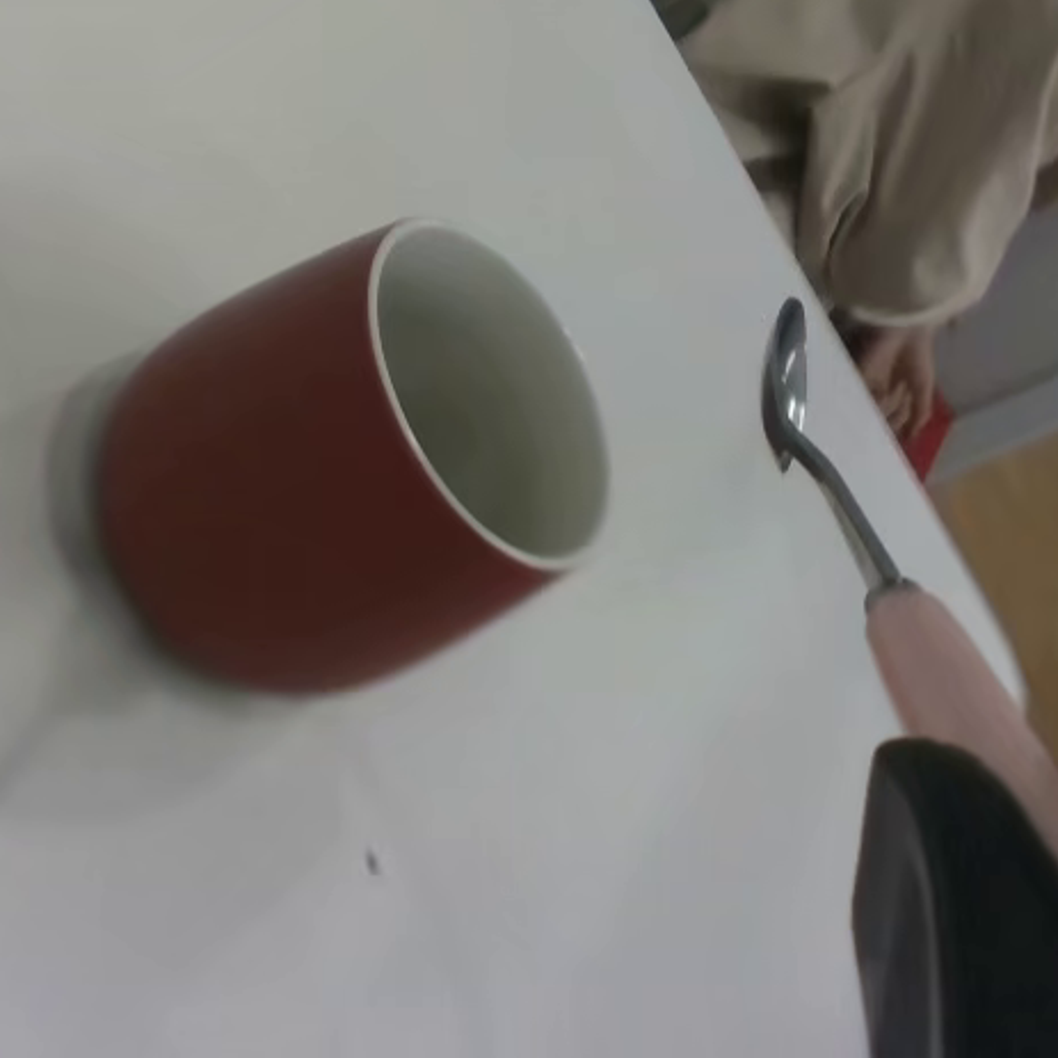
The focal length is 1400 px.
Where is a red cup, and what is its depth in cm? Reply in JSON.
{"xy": [309, 499], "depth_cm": 27.0}
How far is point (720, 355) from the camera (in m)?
0.639
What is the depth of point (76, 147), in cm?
35.2
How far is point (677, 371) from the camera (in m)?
0.593
